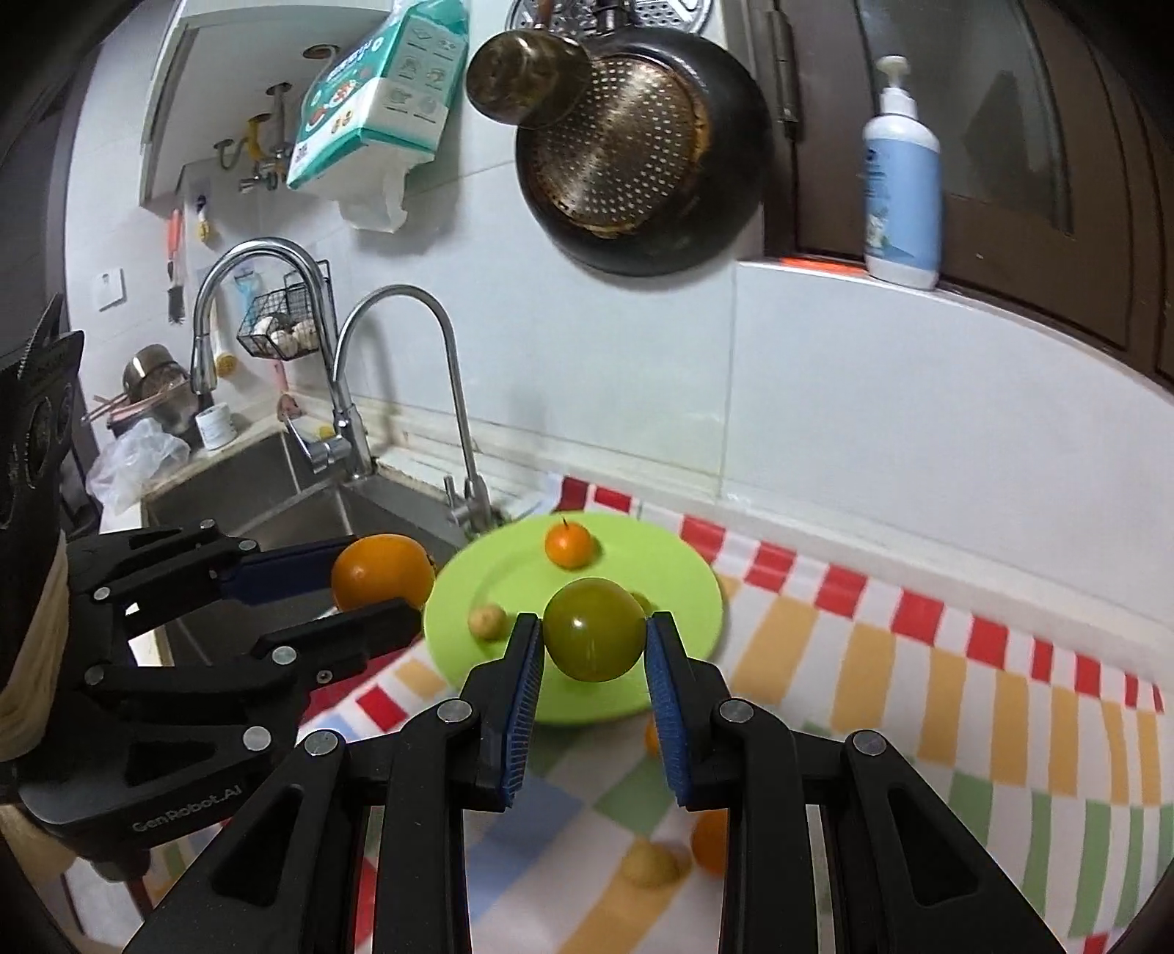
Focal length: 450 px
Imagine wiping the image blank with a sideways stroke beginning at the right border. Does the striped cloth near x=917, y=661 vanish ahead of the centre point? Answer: Yes
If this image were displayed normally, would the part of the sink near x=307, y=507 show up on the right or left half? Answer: Left
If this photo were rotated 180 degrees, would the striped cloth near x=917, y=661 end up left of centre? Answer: Yes
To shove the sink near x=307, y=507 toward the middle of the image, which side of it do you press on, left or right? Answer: Left
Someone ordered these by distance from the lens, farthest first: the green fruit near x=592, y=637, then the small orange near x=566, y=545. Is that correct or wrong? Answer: Wrong
